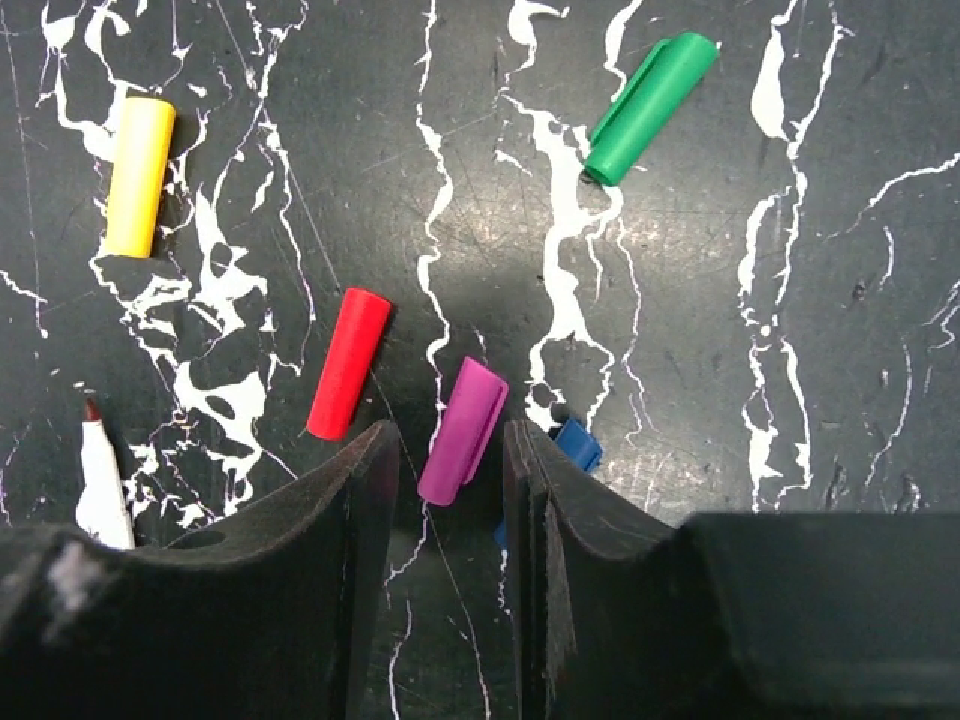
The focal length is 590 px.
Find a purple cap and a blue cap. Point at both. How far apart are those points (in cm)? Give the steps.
Purple cap: pixel (477, 396), depth ≈ 16.1 cm
Blue cap: pixel (575, 441), depth ≈ 16.2 cm
Gap across the image ≈ 3.0 cm
Depth gap = 16.2 − 16.1 = 0.1 cm
Total distance = √(gap across the image² + depth gap²) = √(3.0² + 0.1²) = 3.0 cm
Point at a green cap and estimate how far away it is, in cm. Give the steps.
Location: (675, 66)
Edge pixels: (590, 173), (699, 34)
Size in the image = √((699 − 590)² + (173 − 34)²) = 177 px
Actual size ≈ 4.2 cm
Depth = focal length × actual size ÷ size in the image = 590 × 4.2 ÷ 177 = 14.0 cm
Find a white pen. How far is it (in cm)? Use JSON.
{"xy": [101, 509], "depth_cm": 17.1}
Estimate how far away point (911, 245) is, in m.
0.16
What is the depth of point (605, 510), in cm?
8.6
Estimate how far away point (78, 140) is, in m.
0.16
